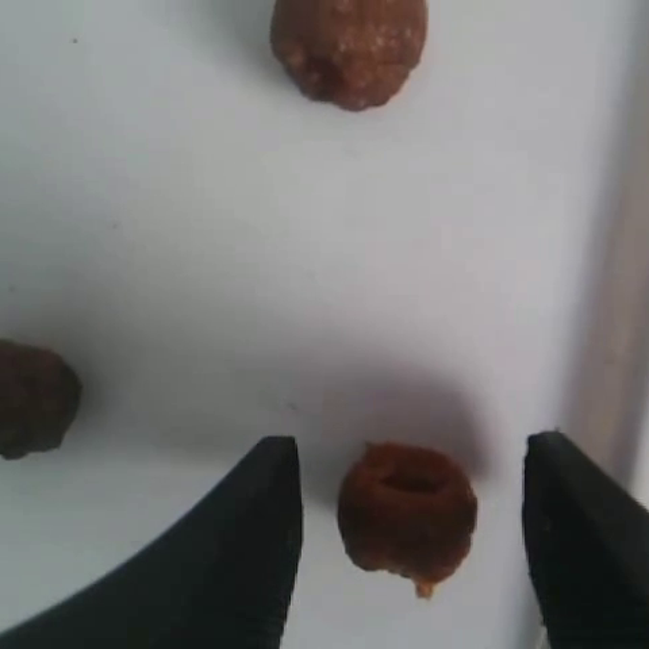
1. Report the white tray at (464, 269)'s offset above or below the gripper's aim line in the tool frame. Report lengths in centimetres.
Up by 3.3 cm.
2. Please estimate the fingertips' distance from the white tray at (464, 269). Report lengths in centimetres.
About 4.2 cm.
